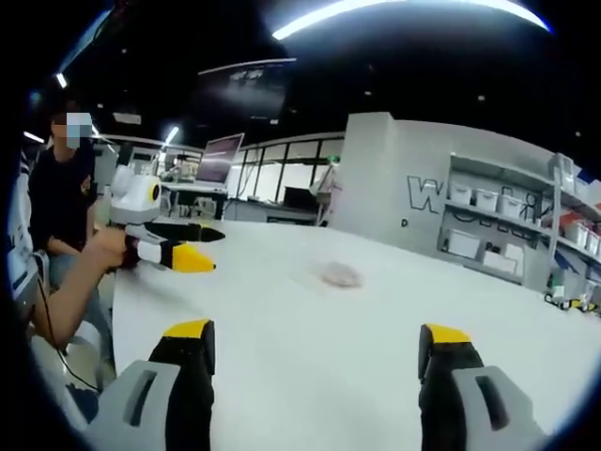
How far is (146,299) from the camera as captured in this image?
161mm

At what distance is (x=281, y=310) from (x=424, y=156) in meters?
3.16

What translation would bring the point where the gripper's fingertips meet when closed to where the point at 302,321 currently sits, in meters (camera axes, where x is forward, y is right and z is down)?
(0.092, -0.022, 0.047)

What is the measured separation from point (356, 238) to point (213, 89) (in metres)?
1.18

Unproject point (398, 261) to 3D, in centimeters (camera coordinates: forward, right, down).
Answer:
(69.6, 32.8, 10.1)

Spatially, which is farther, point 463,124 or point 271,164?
point 271,164

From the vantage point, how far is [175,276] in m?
0.24

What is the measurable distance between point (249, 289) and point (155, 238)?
14.9 cm

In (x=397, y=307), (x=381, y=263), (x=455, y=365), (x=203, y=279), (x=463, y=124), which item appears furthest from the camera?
(x=463, y=124)

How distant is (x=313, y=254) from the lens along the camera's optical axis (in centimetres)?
56.8

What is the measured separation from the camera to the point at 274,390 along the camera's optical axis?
0.11 m

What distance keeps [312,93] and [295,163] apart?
207.1cm

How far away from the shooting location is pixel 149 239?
6.87 inches

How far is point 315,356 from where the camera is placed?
16.1 cm

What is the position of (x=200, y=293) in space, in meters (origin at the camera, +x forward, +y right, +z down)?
(0.220, -0.143, 0.076)

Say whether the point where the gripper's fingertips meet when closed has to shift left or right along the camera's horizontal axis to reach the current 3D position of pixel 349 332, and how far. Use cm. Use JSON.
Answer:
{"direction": "right", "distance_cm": 3.3}

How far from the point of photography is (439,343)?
6.9 cm

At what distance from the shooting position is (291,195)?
4.23 metres

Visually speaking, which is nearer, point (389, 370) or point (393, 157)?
point (389, 370)

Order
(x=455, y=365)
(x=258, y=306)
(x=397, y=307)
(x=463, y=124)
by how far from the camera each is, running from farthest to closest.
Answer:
(x=463, y=124) → (x=397, y=307) → (x=258, y=306) → (x=455, y=365)

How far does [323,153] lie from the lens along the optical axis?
4266 millimetres

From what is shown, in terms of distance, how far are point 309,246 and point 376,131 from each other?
2945mm

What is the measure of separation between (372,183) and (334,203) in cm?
68.2

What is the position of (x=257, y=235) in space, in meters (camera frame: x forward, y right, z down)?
(0.673, -0.186, 0.002)

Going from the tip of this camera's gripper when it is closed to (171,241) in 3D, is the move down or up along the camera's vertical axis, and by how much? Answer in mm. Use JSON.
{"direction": "up", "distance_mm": 48}

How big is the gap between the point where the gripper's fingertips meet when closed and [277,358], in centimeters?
7.0

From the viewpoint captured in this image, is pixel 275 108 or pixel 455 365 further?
pixel 275 108
